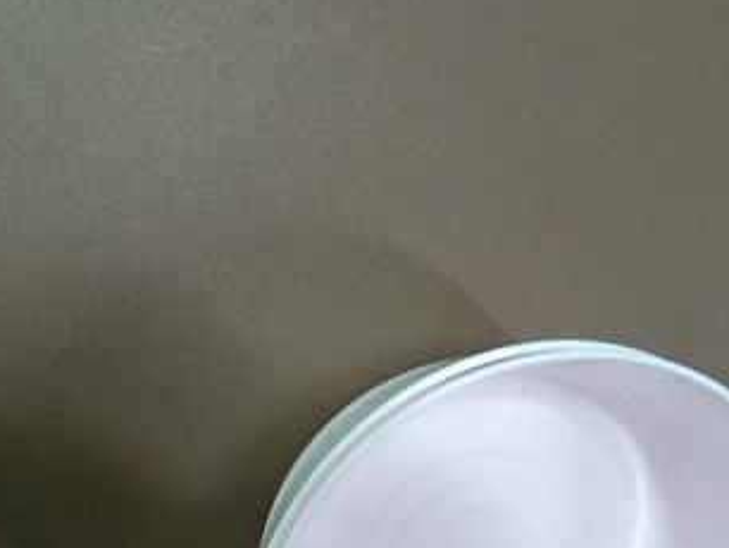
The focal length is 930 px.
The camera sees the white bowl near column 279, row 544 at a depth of 156 mm.
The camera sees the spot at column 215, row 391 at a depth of 198 mm.
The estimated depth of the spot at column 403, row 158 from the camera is 205 mm.
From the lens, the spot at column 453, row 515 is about 198 mm away.
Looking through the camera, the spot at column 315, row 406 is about 204 mm away.
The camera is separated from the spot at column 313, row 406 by 204 mm.
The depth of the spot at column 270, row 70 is 196 mm.
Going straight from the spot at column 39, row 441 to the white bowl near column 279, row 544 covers 64 mm.
